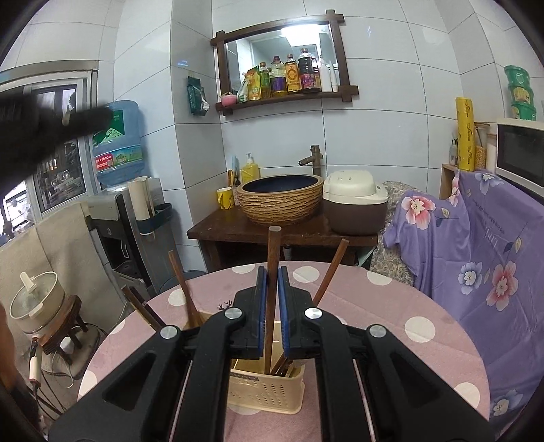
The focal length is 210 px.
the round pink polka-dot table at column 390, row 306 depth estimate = 36.5 cm
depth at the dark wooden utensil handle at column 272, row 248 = 11.9 cm
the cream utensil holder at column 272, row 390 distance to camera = 15.4 cm
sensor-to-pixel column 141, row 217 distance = 74.2 cm
